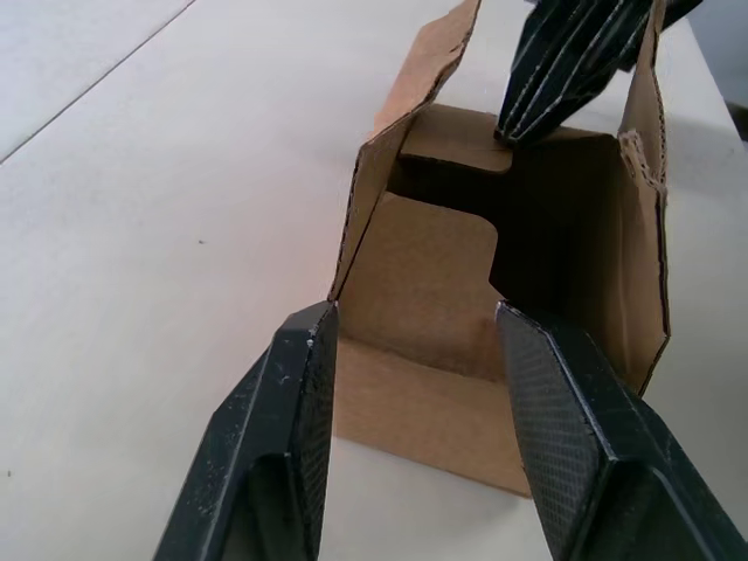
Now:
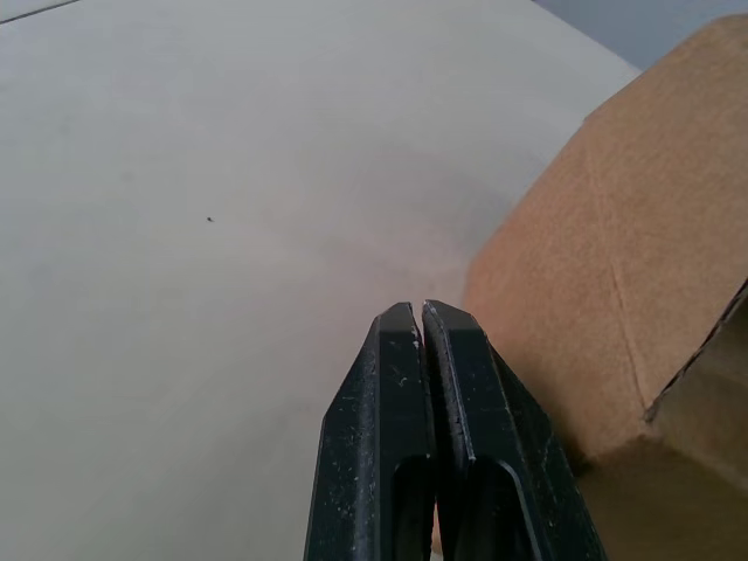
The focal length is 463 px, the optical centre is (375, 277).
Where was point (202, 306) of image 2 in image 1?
[202, 314]
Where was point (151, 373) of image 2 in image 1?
[173, 364]
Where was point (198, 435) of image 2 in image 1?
[206, 398]
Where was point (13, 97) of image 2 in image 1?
[56, 193]
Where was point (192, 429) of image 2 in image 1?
[202, 395]
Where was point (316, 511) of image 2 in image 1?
on the gripper
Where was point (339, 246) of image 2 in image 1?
[300, 246]
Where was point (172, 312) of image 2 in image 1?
[182, 322]
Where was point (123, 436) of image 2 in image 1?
[160, 406]
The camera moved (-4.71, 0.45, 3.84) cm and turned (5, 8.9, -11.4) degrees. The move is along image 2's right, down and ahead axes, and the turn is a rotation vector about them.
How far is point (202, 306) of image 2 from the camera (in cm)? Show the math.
Match in image 1: (202, 314)
Lens distortion: small
Without the rotation = (202, 314) rotated by (-5, -8.9, 11.4) degrees = (104, 314)
Parallax in x = 104 - 202 = -98 px
Pixels from centre = 104 - 375 = -271 px
Depth = (focal length * move right - pixels from centre * move ahead) / parallax = (463 * (-4.71) - (-271) * 3.84) / (-98) = (-2180.73 - (-1040.64)) / (-98) = -1140.09 / (-98) = 11.6 cm
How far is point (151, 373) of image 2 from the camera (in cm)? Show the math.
Match in image 1: (173, 364)
Lens distortion: small
Without the rotation = (173, 364) rotated by (-5, -8.9, 11.4) degrees = (57, 362)
Parallax in x = 57 - 151 = -94 px
Pixels from centre = 57 - 375 = -318 px
Depth = (focal length * move right - pixels from centre * move ahead) / parallax = (463 * (-4.71) - (-318) * 3.84) / (-94) = (-2180.73 - (-1221.12)) / (-94) = -959.61 / (-94) = 10.2 cm
